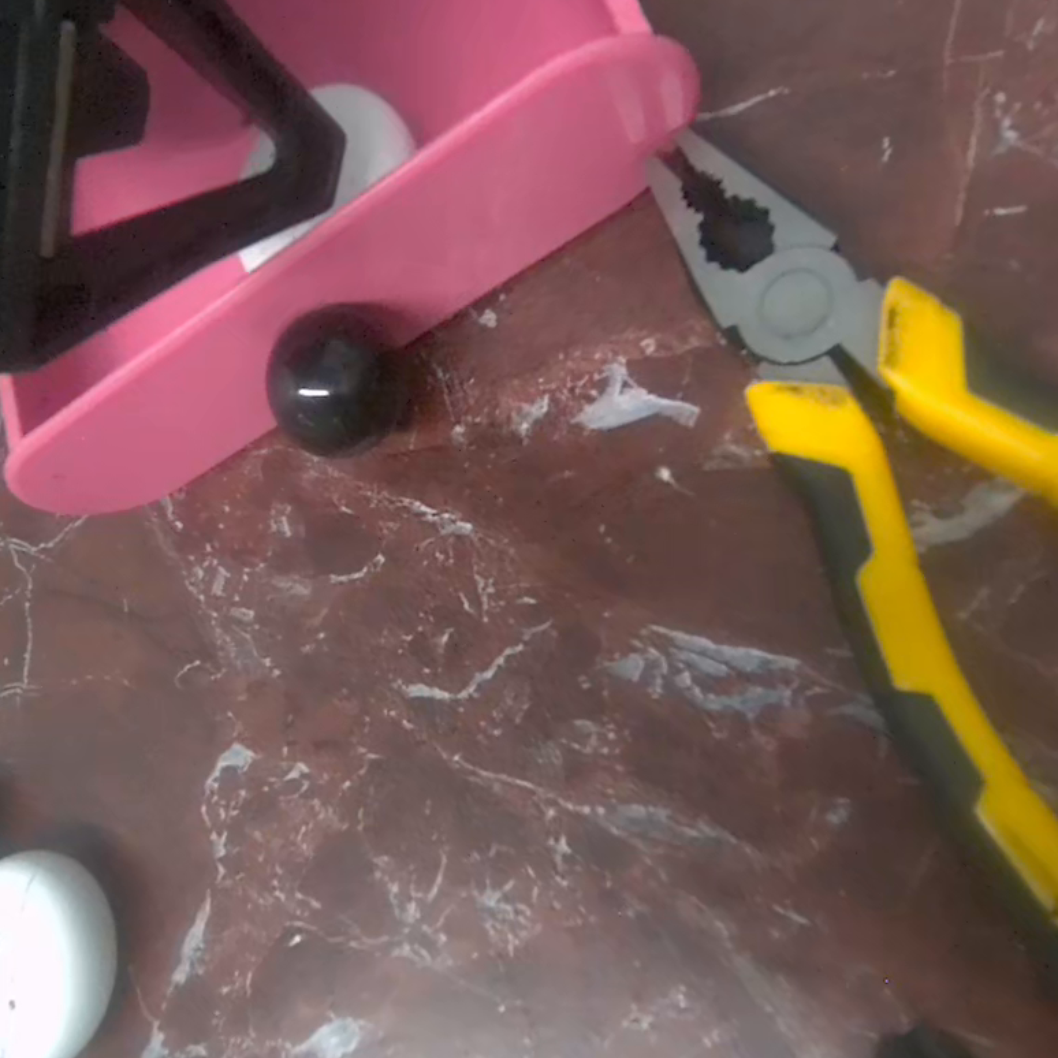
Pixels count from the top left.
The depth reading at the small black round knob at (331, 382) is 0.192 m.
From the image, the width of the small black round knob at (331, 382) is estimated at 0.027 m.
